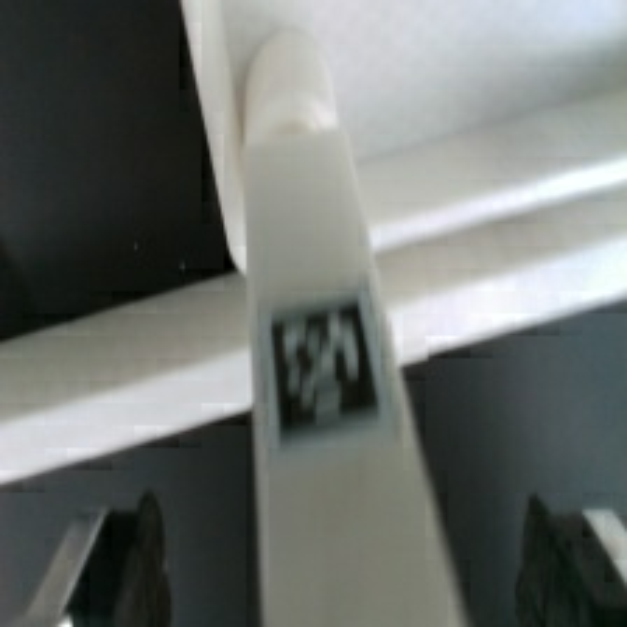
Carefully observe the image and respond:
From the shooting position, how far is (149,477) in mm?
247

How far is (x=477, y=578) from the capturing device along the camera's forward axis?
1.102 feet

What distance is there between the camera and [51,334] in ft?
0.66

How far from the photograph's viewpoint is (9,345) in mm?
200

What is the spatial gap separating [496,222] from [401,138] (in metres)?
0.04

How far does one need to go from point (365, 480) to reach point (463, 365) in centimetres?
18.0

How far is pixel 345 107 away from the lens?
6.91 inches

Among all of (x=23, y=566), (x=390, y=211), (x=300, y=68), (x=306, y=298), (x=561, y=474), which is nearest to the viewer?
(x=306, y=298)

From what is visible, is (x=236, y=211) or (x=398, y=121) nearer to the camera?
(x=236, y=211)

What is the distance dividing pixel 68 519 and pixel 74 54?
16.2 centimetres

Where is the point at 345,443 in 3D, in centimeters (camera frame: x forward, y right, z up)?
(8.2, 0.5, -1.4)

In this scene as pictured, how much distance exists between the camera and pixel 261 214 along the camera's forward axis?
11.4cm

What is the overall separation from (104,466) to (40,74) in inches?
4.96

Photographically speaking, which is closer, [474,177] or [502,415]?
[474,177]

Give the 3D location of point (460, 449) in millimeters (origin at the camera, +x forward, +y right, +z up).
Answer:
(272, 87, -49)

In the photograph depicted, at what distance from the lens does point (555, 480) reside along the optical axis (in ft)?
0.98

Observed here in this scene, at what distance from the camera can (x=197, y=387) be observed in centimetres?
18.5

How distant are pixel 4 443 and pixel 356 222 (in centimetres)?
16.5

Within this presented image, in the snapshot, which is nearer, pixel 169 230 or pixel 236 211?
pixel 236 211

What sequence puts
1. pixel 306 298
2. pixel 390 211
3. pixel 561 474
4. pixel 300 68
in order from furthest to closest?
1. pixel 561 474
2. pixel 390 211
3. pixel 300 68
4. pixel 306 298

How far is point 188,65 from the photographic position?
0.16m

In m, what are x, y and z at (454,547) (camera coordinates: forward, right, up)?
(0.315, 0.097, -0.095)
